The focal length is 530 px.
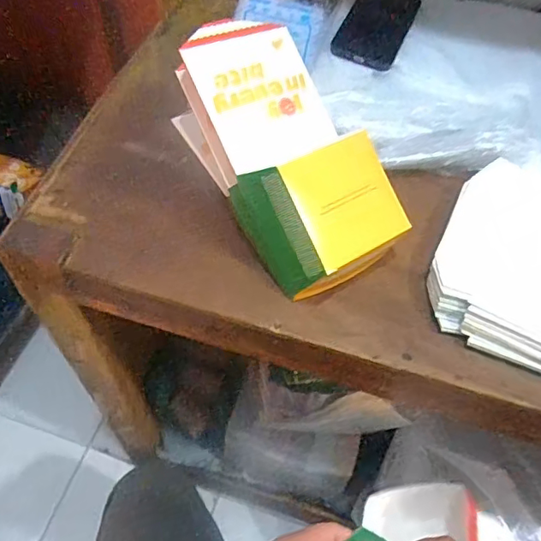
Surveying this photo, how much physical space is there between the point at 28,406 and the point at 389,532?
86.2 centimetres

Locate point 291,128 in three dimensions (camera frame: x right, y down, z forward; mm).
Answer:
(18, -120, 449)

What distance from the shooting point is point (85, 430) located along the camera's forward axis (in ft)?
3.67

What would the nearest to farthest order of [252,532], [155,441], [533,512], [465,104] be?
[465,104]
[533,512]
[155,441]
[252,532]

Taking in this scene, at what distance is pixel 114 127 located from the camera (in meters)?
0.54

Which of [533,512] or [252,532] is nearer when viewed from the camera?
[533,512]

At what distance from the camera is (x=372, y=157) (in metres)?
0.41

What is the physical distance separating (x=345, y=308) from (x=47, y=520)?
2.920 ft

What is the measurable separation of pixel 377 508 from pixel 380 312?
23.0 cm

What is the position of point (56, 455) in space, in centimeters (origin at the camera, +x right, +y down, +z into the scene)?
(-44.0, 38.2, 109.7)

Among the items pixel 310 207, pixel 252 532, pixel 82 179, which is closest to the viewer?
pixel 310 207

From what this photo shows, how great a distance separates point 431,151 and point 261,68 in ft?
0.60

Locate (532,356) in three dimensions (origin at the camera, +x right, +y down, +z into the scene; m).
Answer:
(0.203, 0.066, 0.410)

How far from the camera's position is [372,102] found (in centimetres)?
55.0

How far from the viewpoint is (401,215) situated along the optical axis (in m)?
0.42

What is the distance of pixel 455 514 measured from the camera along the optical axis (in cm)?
51.0

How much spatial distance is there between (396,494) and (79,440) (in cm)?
78.5

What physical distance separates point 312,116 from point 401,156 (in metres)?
0.11

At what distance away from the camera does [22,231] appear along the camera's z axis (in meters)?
0.47

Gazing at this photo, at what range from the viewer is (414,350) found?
1.412 feet

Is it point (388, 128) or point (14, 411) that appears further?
point (14, 411)

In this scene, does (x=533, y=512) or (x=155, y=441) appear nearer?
(x=533, y=512)

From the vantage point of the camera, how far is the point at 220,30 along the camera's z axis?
446 millimetres
